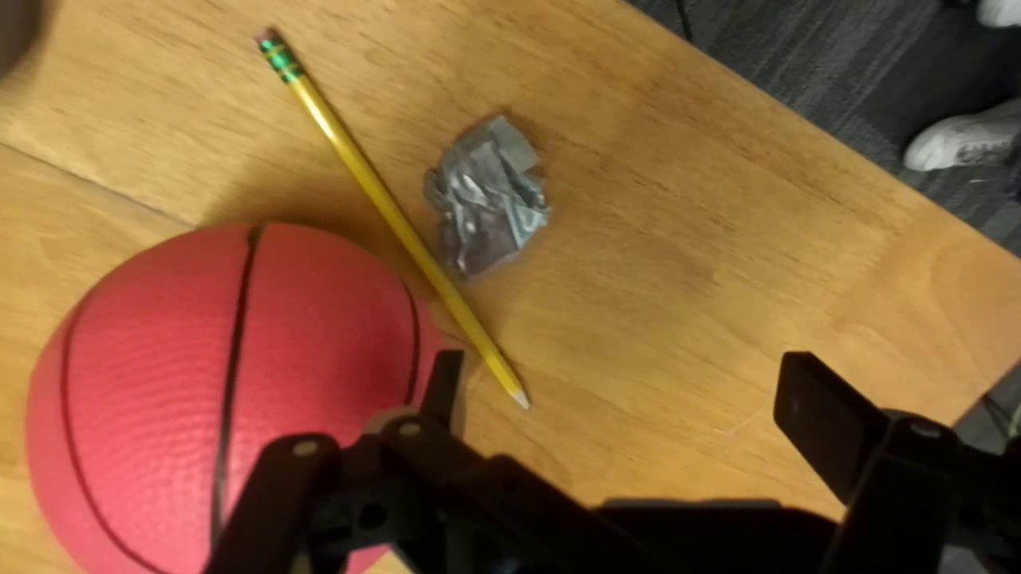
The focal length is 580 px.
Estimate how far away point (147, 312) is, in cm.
14.9
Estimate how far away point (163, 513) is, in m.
0.137
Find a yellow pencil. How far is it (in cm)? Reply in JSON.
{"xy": [274, 49], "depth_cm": 19.2}
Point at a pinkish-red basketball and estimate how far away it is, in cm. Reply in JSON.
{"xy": [253, 336], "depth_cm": 14.9}
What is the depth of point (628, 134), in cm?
22.1
